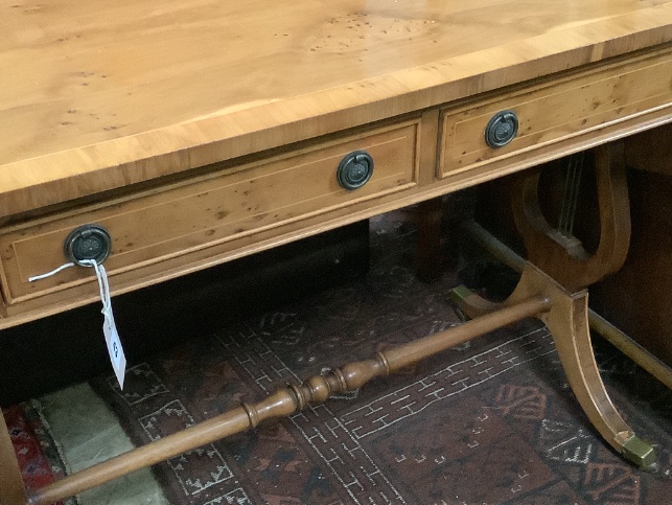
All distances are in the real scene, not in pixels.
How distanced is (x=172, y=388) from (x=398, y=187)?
3.19ft

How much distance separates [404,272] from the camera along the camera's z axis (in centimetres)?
221

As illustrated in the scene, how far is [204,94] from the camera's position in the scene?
951 millimetres

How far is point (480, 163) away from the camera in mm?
1101

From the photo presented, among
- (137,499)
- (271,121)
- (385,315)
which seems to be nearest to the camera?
(271,121)

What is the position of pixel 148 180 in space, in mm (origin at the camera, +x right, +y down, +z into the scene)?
(-188, -72, 894)

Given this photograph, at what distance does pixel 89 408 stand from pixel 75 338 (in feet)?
0.49

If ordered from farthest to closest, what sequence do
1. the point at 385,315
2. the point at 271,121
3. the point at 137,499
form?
the point at 385,315, the point at 137,499, the point at 271,121

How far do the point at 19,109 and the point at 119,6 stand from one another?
0.28 m

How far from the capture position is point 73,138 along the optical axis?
876mm

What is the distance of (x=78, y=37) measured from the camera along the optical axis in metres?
1.07

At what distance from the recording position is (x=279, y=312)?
2079 mm

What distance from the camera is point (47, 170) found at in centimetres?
83

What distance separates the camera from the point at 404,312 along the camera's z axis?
207cm

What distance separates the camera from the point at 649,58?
115 cm

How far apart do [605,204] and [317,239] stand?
72 cm

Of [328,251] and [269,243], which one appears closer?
[269,243]

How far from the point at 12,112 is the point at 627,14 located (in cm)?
74

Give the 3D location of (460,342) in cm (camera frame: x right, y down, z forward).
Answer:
(23, 17, 166)

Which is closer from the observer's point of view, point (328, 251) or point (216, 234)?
point (216, 234)

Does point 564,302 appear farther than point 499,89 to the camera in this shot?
Yes

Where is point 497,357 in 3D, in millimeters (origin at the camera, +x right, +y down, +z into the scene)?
(354, 229, 1938)

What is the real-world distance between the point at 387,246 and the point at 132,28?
1.29 m
